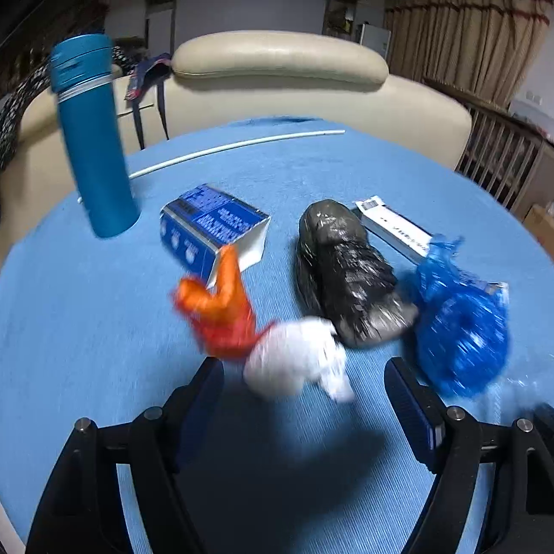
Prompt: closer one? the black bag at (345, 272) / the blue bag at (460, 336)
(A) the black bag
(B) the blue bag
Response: B

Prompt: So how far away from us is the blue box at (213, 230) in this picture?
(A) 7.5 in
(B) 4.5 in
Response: A

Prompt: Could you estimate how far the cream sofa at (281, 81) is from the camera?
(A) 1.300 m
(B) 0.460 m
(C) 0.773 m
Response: B

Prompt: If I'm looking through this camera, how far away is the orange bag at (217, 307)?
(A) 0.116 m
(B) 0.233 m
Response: A

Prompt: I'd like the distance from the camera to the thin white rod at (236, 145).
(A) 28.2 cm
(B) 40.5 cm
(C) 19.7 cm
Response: B

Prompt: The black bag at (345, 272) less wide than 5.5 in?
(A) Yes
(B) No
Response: A

